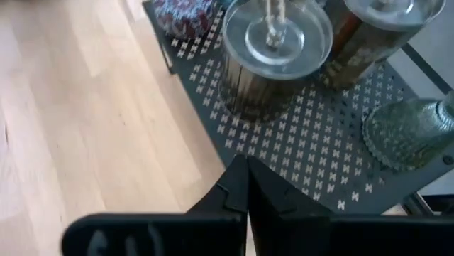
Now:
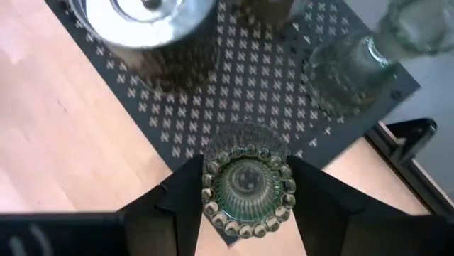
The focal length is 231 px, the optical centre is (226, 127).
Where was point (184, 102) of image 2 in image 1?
[257, 131]
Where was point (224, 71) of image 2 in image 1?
[294, 112]
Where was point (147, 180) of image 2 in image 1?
[184, 201]
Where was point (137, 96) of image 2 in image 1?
[217, 118]
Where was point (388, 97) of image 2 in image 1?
[440, 161]
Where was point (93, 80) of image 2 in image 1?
[155, 103]
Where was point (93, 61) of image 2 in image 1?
[185, 84]
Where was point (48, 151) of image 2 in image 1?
[99, 156]
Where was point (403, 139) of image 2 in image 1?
[439, 212]
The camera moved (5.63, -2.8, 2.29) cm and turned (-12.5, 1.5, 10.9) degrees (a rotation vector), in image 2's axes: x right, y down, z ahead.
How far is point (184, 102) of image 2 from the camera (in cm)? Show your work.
Same point in image 1: (257, 131)
Lens distortion: small
Corrected for the turn = (257, 131) rotated by (12.5, -1.5, -10.9) degrees = (247, 75)
Parallax in x = 247 − 184 = 63 px
Pixels from centre = 247 − 226 = 21 px
Depth = (focal length × move right − pixels from centre × move ahead) ÷ parallax = (231 × 5.63 − 21 × 2.29) ÷ 63 = (1300.53 − 48.09) ÷ 63 = 1252.44 ÷ 63 = 19.9 cm
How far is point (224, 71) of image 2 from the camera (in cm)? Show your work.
Same point in image 1: (294, 112)
Lens distortion: small
Corrected for the turn = (294, 112) rotated by (12.5, -1.5, -10.9) degrees = (281, 48)
Parallax in x = 281 − 224 = 57 px
Pixels from centre = 281 − 226 = 55 px
Depth = (focal length × move right − pixels from centre × move ahead) ÷ parallax = (231 × 5.63 − 55 × 2.29) ÷ 57 = (1300.53 − 125.95) ÷ 57 = 1174.58 ÷ 57 = 20.6 cm
